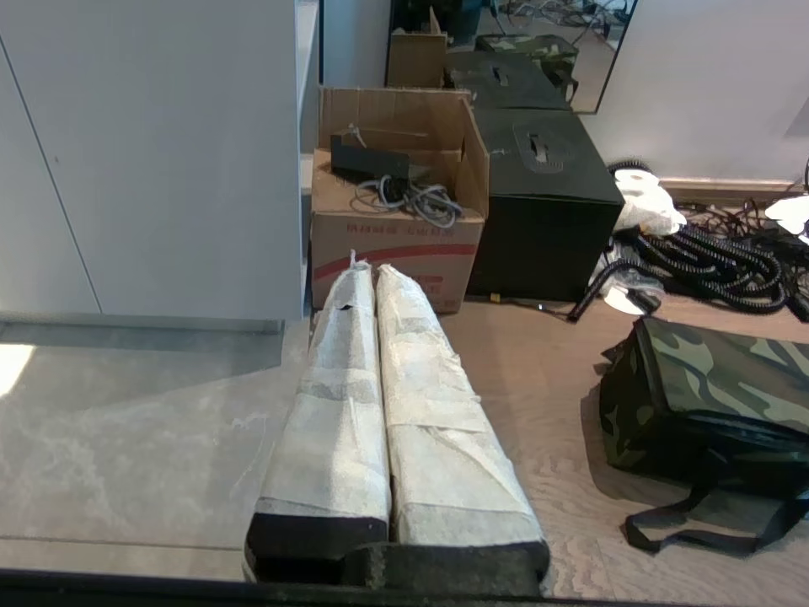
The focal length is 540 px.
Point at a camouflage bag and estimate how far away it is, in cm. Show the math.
Position in the image: (730, 407)
Opposite edges: (727, 551), (731, 334)
Span in the image = sqrt((731 - 727)**2 + (551 - 334)**2) = 217 px
Real span ~ 31.7 cm
Distance = focal length * real span / span in the image = 540 * 31.7 / 217 = 78.9 cm
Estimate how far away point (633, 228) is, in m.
1.203
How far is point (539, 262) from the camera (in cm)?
106.8
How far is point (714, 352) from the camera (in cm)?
80.7
